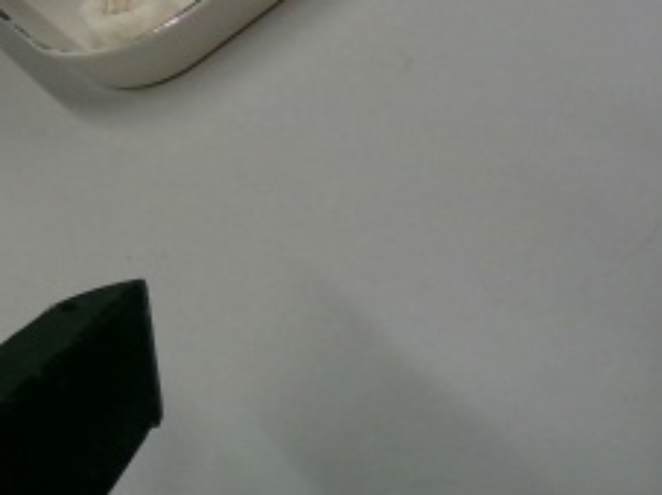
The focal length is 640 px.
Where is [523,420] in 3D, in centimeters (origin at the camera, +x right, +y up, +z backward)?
(3.3, -2.9, -10.4)

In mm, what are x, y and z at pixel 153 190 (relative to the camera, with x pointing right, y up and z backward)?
(-43, 14, -162)

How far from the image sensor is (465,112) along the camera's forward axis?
0.489 ft

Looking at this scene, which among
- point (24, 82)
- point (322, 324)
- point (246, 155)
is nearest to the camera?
point (322, 324)

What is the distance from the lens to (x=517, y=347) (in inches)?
4.41

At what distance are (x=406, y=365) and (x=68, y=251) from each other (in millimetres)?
89

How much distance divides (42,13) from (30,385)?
0.19 metres

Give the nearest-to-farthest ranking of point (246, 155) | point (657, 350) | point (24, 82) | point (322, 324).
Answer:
point (657, 350), point (322, 324), point (246, 155), point (24, 82)

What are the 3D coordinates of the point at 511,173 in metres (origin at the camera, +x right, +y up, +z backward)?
(0.040, 0.016, -0.135)

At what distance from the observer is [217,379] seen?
126 mm

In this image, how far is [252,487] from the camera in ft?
0.36

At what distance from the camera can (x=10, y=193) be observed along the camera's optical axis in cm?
17.6

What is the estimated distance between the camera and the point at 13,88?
205 mm

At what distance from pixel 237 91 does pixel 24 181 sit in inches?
2.40

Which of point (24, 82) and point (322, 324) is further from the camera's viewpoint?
point (24, 82)

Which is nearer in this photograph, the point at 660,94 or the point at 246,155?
the point at 660,94

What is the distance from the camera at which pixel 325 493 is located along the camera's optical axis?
107mm

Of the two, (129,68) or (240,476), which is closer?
(240,476)

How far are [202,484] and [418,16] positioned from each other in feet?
0.43

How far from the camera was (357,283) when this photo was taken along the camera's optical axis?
0.13 metres

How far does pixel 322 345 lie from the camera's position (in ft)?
0.41

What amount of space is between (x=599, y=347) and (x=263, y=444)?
62 mm

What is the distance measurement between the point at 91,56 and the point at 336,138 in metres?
0.07
